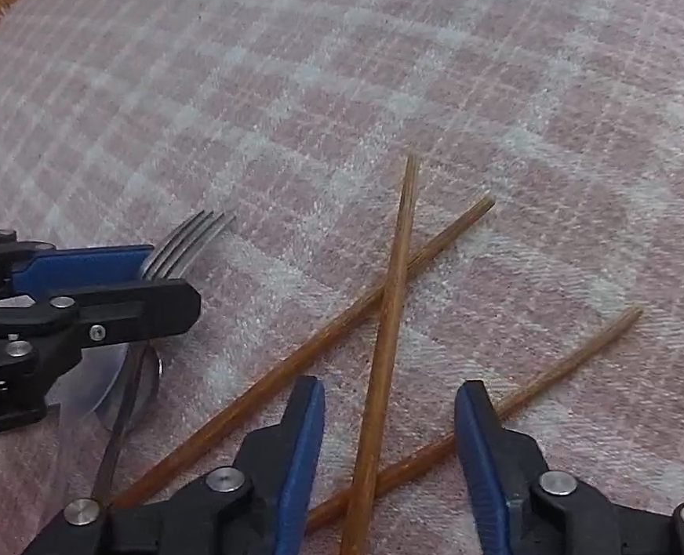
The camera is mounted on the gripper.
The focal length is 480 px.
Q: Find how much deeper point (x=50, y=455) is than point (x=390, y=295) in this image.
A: About 3.0 cm
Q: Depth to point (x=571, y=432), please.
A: About 11.9 cm
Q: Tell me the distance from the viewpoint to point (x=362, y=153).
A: About 17.1 cm
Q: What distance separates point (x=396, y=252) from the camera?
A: About 15.2 cm
